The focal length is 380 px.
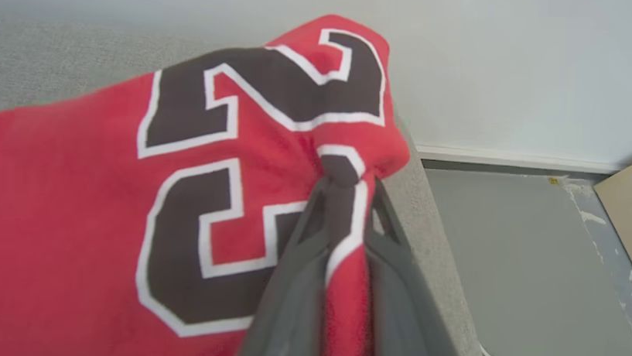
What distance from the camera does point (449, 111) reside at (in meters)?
0.523

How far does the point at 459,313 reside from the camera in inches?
9.15

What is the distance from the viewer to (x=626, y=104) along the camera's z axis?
1.745 ft

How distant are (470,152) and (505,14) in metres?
0.256

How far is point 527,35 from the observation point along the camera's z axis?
422mm

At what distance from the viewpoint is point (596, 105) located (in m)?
0.530

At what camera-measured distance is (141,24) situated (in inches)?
15.23

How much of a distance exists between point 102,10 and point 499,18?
404 millimetres

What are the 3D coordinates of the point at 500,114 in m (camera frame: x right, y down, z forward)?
(0.274, -0.095, 0.535)

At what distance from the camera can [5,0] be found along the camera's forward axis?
0.358 m

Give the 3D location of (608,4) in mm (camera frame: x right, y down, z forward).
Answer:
(333, -200, 388)

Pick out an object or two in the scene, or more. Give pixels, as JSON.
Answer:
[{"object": "folded jersey", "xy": [22, 217]}]

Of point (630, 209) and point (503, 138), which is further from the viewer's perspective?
point (630, 209)

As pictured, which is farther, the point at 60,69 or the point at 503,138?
the point at 503,138

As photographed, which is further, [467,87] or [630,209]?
[630,209]

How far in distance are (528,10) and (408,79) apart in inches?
6.08

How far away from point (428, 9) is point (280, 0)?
15.4cm

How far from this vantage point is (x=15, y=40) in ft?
0.799
